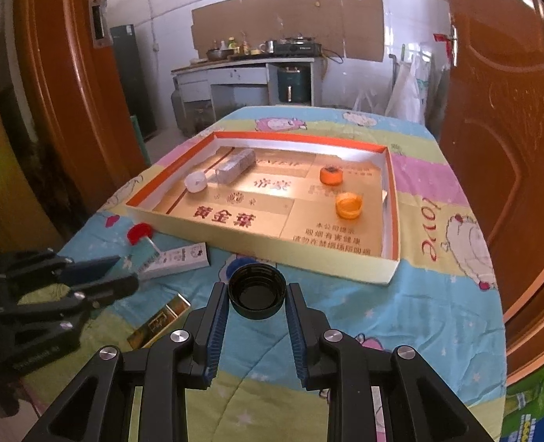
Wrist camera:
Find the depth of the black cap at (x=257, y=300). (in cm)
About 12 centimetres.
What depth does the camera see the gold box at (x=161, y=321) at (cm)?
About 16 centimetres.
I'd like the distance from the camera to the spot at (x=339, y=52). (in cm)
About 161 centimetres.
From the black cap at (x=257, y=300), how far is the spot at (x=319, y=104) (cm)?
About 194 centimetres.
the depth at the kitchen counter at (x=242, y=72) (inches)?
About 60 inches.
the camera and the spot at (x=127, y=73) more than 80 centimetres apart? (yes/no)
Yes.
